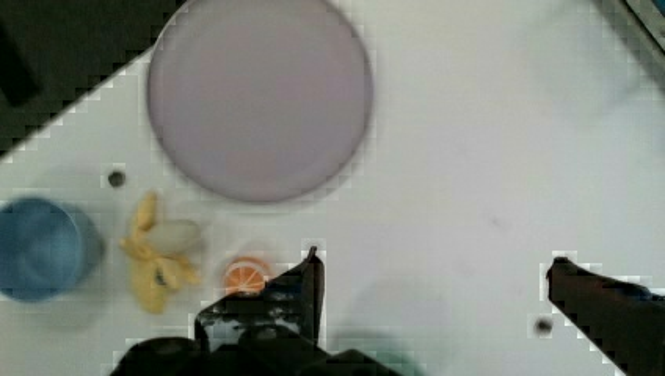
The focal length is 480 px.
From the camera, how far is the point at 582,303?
0.489ft

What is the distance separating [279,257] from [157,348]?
18.51 inches

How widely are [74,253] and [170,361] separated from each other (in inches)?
20.93

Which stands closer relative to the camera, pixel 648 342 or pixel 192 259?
pixel 648 342

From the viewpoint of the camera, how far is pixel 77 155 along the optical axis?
0.551m

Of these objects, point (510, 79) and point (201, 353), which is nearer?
point (201, 353)

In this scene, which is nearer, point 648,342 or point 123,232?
point 648,342

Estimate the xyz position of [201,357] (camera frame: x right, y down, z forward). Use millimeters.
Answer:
(-28, 35, 98)

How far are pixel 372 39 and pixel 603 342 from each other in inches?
17.20

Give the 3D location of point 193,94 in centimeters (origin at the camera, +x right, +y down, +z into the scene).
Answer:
(-15.7, -9.5, 52.1)

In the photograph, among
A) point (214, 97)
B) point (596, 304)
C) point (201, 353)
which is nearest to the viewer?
point (201, 353)

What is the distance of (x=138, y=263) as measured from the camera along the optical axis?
548mm

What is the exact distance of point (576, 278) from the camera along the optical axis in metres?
0.153

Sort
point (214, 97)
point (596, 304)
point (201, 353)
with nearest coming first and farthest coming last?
1. point (201, 353)
2. point (596, 304)
3. point (214, 97)

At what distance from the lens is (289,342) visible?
99 millimetres

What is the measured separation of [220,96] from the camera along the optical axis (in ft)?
1.709

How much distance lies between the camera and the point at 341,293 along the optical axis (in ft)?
1.843

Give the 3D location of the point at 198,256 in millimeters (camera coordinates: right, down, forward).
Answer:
(-164, 85, 561)

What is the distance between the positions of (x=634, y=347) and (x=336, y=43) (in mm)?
442

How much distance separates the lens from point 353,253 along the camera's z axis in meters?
0.558

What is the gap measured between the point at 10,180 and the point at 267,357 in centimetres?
59.3

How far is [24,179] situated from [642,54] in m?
0.710

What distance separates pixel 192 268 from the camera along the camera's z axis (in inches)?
22.06
